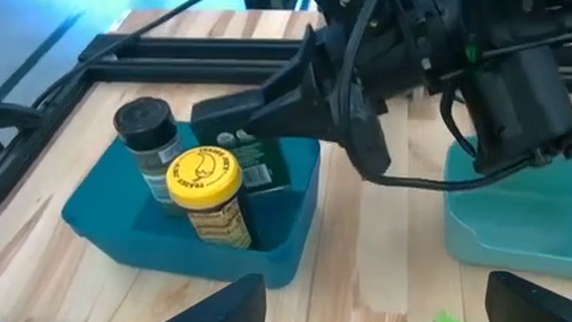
open gripper how much for the yellow-lidded jar at (204, 172)? ~40 mm.
Estimate the actual length of the yellow-lidded jar at (204, 172). ~69 mm.
Which object lies further away from the lens, the yellow-lidded jar at (204, 172) or the blue tray at (114, 214)? The blue tray.
